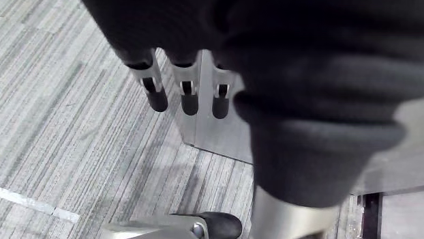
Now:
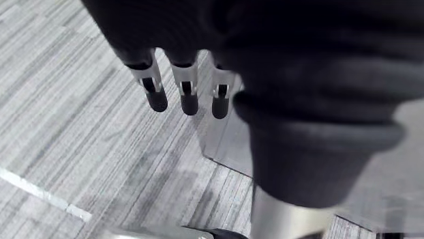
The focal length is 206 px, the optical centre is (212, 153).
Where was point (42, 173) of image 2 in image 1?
[22, 180]
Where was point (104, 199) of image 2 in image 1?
[90, 198]
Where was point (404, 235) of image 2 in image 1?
[383, 194]
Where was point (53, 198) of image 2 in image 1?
[38, 204]
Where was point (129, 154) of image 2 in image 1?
[108, 150]
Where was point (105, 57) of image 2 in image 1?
[69, 51]
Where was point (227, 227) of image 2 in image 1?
[215, 209]
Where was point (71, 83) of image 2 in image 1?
[37, 84]
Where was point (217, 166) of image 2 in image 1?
[199, 151]
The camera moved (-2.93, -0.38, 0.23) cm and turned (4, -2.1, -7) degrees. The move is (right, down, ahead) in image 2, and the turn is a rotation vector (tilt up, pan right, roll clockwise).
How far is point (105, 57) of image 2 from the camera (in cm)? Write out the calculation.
Same point in image 1: (69, 51)
Lens distortion: small
Without the rotation = (69, 51) rotated by (-4, 2.1, 7) degrees = (96, 55)
Disparity in x = 96 − 105 = -9 px, too small to triangulate
Depth ≈ 63.9 cm
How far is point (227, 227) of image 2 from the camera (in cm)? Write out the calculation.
Same point in image 1: (215, 209)
Lens distortion: small
Without the rotation = (215, 209) rotated by (-4, 2.1, 7) degrees = (215, 225)
Disparity in x = 215 − 227 = -12 px
Pixels from centre = 215 − 212 = 3 px
Depth = (focal length × move right − pixels from centre × move ahead) / disparity = (206 × (-2.93) − 3 × 0.23) / (-12) = (-603.58 − 0.69) / (-12) = -604.27 / (-12) = 50.4 cm
